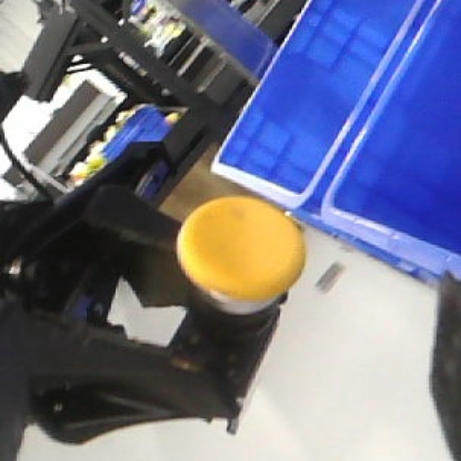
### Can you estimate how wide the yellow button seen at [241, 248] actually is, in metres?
The real width of the yellow button seen at [241, 248] is roughly 0.039 metres.

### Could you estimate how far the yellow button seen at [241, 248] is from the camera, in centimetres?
The range from the camera to the yellow button seen at [241, 248] is 22.3 centimetres.

